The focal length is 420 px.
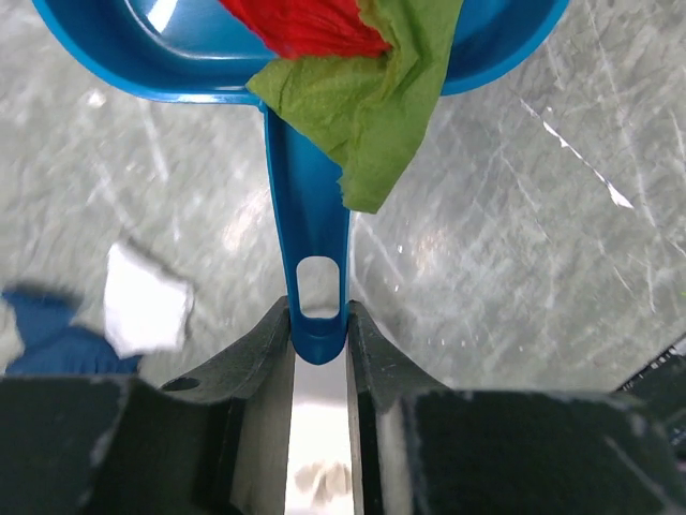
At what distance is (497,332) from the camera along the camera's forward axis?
0.317m

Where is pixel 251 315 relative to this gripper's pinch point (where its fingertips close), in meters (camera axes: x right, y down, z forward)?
(-0.064, 0.025, 0.175)

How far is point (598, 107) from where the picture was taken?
268 millimetres

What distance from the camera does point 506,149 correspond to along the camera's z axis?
27.9 cm

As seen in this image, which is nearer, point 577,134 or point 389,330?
point 577,134

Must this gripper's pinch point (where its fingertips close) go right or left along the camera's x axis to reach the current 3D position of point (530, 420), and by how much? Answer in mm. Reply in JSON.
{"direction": "right", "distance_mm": 21}

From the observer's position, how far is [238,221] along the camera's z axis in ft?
0.996

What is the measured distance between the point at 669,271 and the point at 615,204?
0.218ft

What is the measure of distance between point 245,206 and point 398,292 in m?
0.127

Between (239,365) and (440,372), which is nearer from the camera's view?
(239,365)

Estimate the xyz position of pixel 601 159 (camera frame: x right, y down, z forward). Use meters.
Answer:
(0.174, -0.067, 0.277)

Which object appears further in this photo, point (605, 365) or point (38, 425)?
point (605, 365)

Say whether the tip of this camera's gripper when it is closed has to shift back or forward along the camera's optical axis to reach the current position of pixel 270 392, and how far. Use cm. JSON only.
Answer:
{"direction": "back", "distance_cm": 7.9}

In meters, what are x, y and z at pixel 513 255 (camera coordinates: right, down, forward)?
(0.123, -0.003, 0.299)

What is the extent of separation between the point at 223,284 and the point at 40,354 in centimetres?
16.2

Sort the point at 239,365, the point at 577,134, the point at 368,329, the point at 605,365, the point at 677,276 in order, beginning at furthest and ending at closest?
the point at 605,365 → the point at 677,276 → the point at 577,134 → the point at 368,329 → the point at 239,365

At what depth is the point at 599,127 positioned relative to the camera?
10.69 inches

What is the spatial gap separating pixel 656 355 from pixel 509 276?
13.2cm

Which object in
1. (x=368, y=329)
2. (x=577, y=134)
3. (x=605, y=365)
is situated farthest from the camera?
(x=605, y=365)

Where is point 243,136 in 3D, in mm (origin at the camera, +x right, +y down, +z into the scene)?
(-67, -84, 286)

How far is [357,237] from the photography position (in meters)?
0.302

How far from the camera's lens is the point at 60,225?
0.312 metres

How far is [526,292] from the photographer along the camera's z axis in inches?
12.07

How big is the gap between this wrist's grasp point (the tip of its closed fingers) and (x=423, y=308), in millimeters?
180

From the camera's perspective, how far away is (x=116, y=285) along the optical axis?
30.9 cm

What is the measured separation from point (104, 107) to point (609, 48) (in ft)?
1.090

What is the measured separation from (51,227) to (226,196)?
0.454 feet
